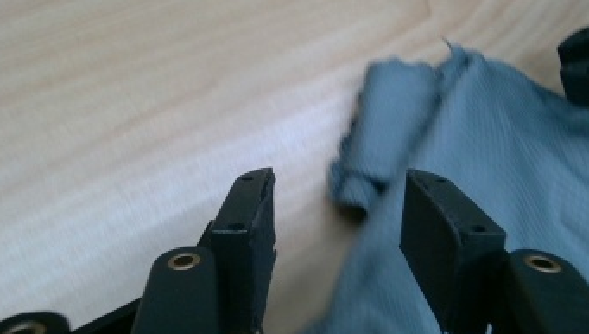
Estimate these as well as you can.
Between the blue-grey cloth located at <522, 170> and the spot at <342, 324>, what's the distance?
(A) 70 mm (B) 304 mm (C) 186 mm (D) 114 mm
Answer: (D)
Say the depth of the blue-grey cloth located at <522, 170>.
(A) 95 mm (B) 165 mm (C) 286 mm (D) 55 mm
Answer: (B)
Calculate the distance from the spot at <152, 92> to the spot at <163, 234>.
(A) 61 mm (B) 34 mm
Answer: (A)
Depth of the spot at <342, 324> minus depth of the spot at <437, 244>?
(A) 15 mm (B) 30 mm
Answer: (B)
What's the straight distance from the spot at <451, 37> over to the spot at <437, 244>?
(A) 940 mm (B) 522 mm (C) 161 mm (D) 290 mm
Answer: (C)
